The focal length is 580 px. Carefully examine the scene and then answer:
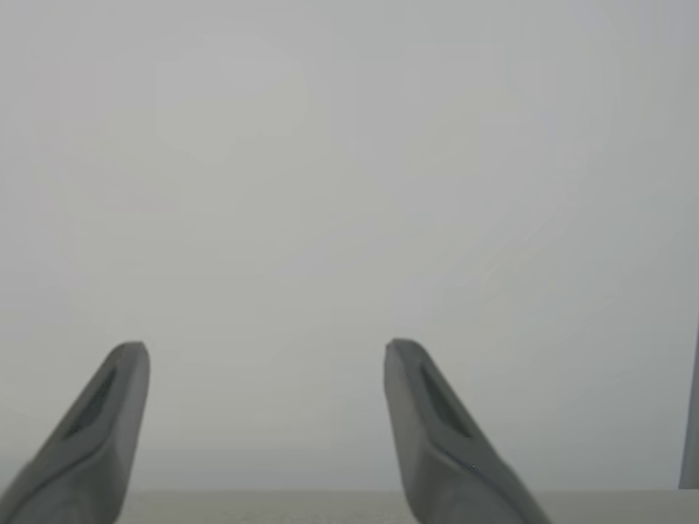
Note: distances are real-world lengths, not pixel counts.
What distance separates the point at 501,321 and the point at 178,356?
0.302m

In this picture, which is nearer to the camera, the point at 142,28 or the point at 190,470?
the point at 142,28

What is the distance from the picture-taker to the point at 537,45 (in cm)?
47.9

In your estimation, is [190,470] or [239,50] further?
[190,470]

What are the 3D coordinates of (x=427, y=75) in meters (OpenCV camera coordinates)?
(0.061, -0.151, 0.483)

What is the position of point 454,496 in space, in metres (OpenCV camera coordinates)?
(0.013, 0.031, 0.080)

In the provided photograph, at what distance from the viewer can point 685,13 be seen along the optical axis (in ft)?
1.540

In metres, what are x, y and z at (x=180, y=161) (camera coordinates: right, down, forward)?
(-0.150, -0.090, 0.498)

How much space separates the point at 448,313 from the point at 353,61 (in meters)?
0.235

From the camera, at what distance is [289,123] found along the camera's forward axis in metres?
0.492

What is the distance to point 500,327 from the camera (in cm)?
54.7

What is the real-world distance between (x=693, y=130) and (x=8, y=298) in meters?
0.617

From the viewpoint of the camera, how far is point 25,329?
21.26 inches

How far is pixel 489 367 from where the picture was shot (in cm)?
55.8

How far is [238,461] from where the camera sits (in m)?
0.584

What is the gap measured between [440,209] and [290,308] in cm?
16.1

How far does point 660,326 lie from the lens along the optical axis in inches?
21.50

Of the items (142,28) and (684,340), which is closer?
(142,28)

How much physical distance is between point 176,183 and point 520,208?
0.297 m

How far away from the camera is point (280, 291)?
53.5cm

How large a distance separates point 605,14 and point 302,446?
17.98 inches
